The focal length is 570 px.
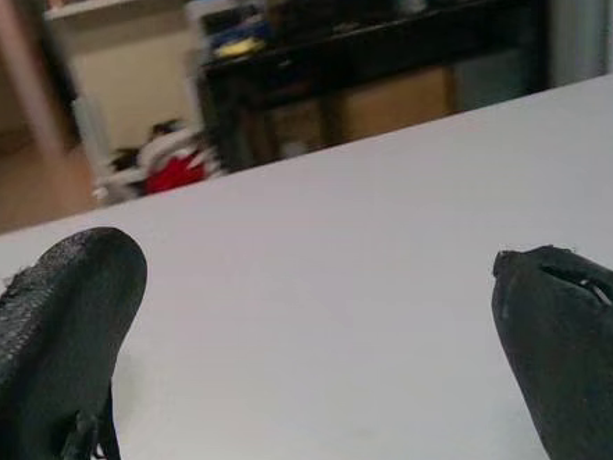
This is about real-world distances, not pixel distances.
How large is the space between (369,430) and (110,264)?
250 millimetres

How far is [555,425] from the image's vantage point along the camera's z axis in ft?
0.285

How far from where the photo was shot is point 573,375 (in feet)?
0.266

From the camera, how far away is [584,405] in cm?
7.9

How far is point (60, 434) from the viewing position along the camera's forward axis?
0.068 m

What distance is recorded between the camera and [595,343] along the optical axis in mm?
76

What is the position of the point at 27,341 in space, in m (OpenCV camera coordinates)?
(-0.033, 0.013, 0.064)

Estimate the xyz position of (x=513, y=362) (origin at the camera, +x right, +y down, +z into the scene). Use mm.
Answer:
(35, 23, 100)

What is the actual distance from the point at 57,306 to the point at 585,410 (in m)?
0.071

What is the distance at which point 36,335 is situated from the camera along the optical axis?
65mm

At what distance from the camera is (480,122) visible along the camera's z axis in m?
0.796

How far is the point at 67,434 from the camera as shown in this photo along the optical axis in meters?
0.069

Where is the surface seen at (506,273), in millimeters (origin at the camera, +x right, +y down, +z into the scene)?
(34, 7, 99)

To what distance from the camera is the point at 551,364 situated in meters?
0.086

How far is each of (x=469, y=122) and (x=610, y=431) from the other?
0.770 meters
